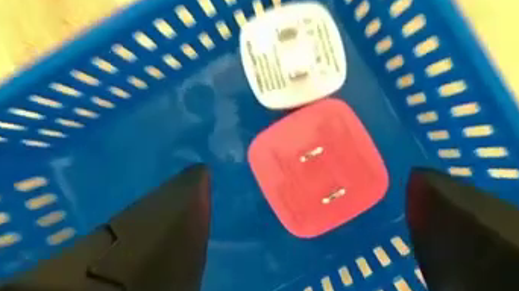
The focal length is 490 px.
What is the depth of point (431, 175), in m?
0.096
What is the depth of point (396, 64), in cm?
16.1
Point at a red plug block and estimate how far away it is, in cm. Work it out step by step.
Pixel: (319, 167)
Opposite edges: (288, 113), (347, 221)
Apparent size = √((347 − 288)² + (221 − 113)²) = 123 px
Physical size ≈ 3.5 cm
Distance from the camera = focal length × physical size ÷ apparent size = 490 × 3.5 ÷ 123 = 13.9 cm
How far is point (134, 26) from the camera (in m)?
0.128
